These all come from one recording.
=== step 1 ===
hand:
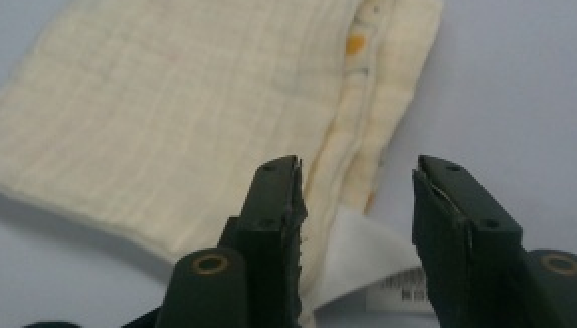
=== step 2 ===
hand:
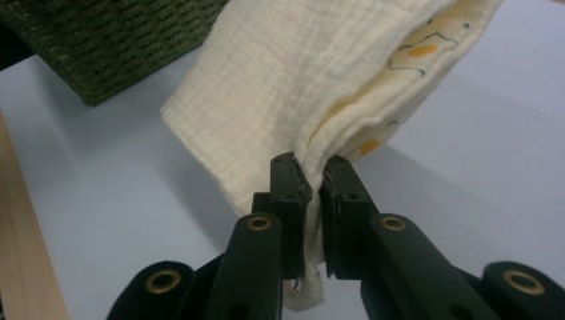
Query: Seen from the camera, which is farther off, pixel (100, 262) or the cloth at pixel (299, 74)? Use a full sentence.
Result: Depth comparison of pixel (100, 262) and the cloth at pixel (299, 74): the farther is pixel (100, 262).
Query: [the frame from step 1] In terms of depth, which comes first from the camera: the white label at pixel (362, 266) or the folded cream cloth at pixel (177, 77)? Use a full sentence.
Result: Of the two, the white label at pixel (362, 266) and the folded cream cloth at pixel (177, 77), the one nearest the camera is the white label.
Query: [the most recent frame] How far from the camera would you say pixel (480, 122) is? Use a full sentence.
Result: From the lens, pixel (480, 122) is about 22.5 cm away.
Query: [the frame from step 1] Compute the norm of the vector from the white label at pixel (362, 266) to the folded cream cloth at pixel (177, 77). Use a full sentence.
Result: Going straight from the white label at pixel (362, 266) to the folded cream cloth at pixel (177, 77) covers 11.3 cm.
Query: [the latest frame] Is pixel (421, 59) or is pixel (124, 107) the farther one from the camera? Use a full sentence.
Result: Ranking pixel (421, 59) and pixel (124, 107) by depth, the farther comes out as pixel (124, 107).
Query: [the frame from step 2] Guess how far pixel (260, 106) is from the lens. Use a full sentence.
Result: The photo places pixel (260, 106) at a depth of 14.6 cm.
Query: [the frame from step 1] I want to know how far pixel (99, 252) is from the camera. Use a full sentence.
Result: The depth of pixel (99, 252) is 16.6 cm.
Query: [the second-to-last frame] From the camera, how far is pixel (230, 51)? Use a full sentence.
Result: Pixel (230, 51) has a depth from the camera of 19.0 cm.
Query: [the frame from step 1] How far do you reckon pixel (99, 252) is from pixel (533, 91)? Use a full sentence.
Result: The estimated distance from pixel (533, 91) to pixel (99, 252) is 17.7 cm.
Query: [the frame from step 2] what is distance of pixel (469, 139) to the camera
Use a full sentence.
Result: Pixel (469, 139) is at a depth of 21.8 cm.
